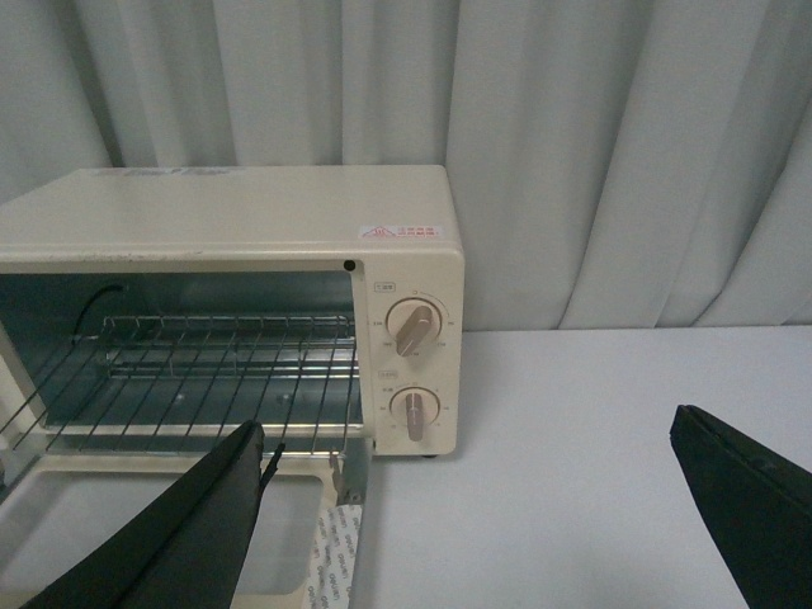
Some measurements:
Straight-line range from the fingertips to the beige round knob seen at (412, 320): 227 mm.
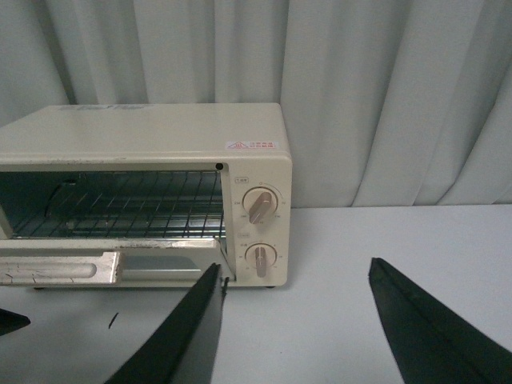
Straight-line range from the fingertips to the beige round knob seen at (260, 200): 224 mm.
